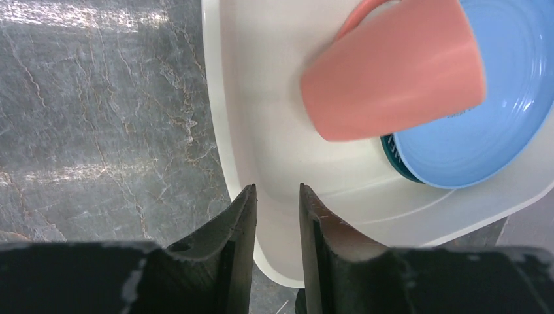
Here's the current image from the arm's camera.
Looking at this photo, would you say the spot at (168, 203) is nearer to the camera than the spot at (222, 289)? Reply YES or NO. NO
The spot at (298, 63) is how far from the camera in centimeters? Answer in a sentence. As far as I can tell, the spot at (298, 63) is 23.4 cm from the camera.
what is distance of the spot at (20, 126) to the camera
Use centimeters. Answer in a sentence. Along the camera's viewing axis, the spot at (20, 126) is 18.8 cm out.
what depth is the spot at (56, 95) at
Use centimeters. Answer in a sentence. The estimated depth of the spot at (56, 95) from the camera is 18.8 cm.
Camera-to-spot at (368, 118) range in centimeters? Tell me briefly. The depth at the spot at (368, 118) is 19.2 cm.
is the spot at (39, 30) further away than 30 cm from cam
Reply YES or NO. NO
